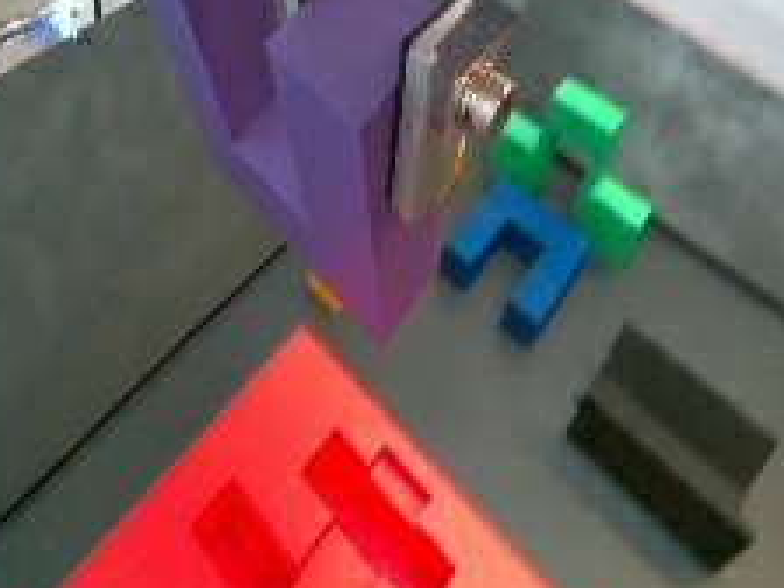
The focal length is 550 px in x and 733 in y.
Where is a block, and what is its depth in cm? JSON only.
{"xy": [694, 428], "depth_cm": 42.9}
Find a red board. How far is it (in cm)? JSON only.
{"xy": [302, 540], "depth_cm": 34.1}
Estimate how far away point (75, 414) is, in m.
0.419
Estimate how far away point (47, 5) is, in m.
0.592
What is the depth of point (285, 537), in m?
0.341
